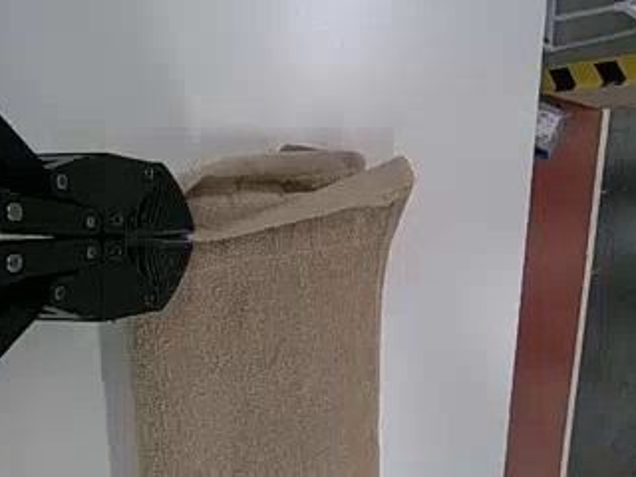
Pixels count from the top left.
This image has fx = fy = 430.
Range to the towel at (263, 328)?
approx. 25.8cm
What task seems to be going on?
Folding or moving a cloth
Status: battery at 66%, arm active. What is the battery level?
The battery is at 66%.
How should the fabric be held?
Pinch it firmly by the edge
How much is the distance from the towel at (263, 328) to the spot at (227, 52)?
approx. 15.7cm
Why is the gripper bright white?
It isn't; the gripper is black
